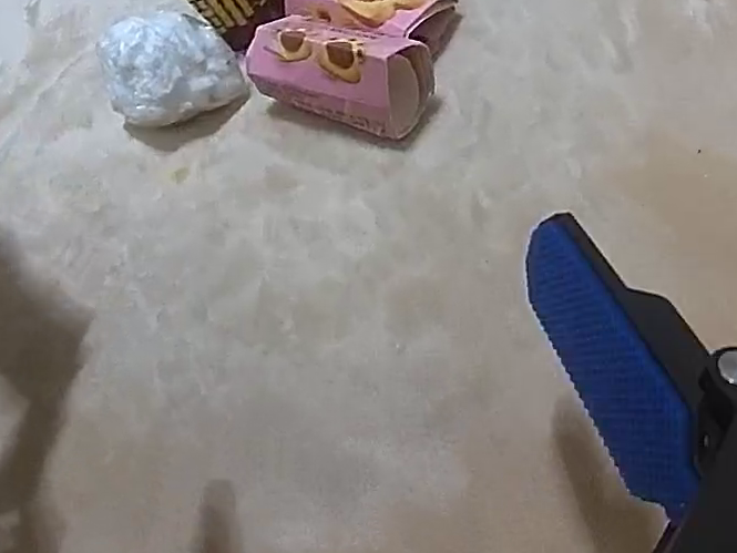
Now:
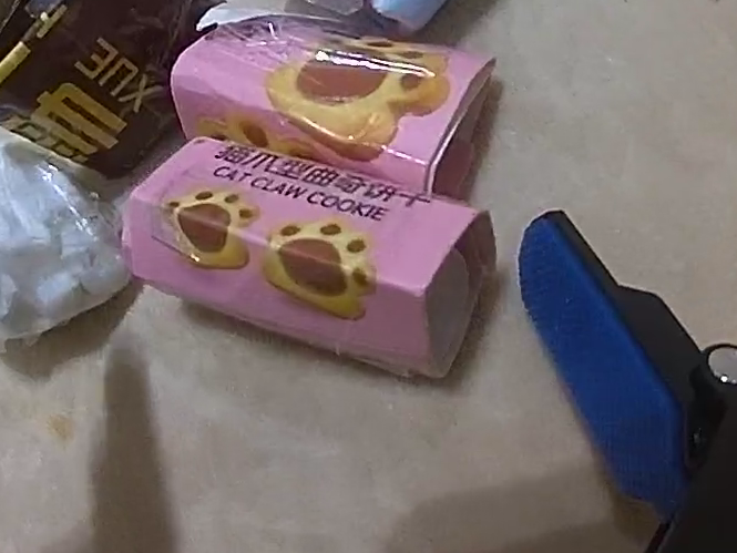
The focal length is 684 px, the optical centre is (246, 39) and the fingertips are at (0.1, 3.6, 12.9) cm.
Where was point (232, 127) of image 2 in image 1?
[312, 11]
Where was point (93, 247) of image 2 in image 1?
[224, 71]
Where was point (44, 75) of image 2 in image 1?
out of view
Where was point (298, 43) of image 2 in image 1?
out of view
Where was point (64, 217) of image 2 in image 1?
[211, 53]
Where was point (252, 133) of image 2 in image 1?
[322, 14]
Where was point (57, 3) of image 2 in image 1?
out of view
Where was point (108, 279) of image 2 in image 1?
[229, 88]
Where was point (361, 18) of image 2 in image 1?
out of view
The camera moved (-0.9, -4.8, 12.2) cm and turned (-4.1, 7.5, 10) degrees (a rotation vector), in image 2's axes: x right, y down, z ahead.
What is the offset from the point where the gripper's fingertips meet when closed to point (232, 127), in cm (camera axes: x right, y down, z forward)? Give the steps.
Same point in image 1: (312, 11)
Lens distortion: small
With the camera's turn undone = (312, 11) rotated by (4.1, -7.5, -10) degrees = (213, -41)
Disparity in y = -41 − 127 = -168 px
Pixels from centre = -41 − 39 = -80 px
Depth = (focal length × move down − pixels from centre × move ahead) ÷ disparity = (684 × (-4.8) − (-80) × 12.2) ÷ (-168) = (-3283.2 − (-976)) ÷ (-168) = -2307.2 ÷ (-168) = 13.7 cm
Right of the camera = (x − centre x) × depth ÷ focal length = (232 − 246) × 13.7 ÷ 684 = -0.3 cm
Down from the camera = (y − centre y) × depth ÷ focal length = (127 − 39) × 13.7 ÷ 684 = 1.8 cm
From the fingertips = (right, down, depth) − fingertips = (-0.3, 1.8, 13.7) − (0.1, 3.6, 12.9) = (-0.4, -1.8, 0.8) cm
Between the fingers? maybe
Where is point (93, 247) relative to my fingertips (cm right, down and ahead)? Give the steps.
Same point in image 1: (224, 71)
Lens distortion: small
With the camera's turn undone = (224, 71) rotated by (4.1, -7.5, -10) degrees = (136, 34)
Disparity in y = 34 − 247 = -213 px
Pixels from centre = 34 − 39 = -5 px
Depth = (focal length × move down − pixels from centre × move ahead) ÷ disparity = (684 × (-4.8) − (-5) × 12.2) ÷ (-213) = (-3283.2 − (-61)) ÷ (-213) = -3222.2 ÷ (-213) = 15.1 cm
Right of the camera ≈ -3.6 cm
Down from the camera ≈ 4.8 cm
From the fingertips = (right, down, depth) − fingertips = (-3.6, 4.8, 15.1) − (0.1, 3.6, 12.9) = (-3.7, 1.2, 2.2) cm
Between the fingers? no
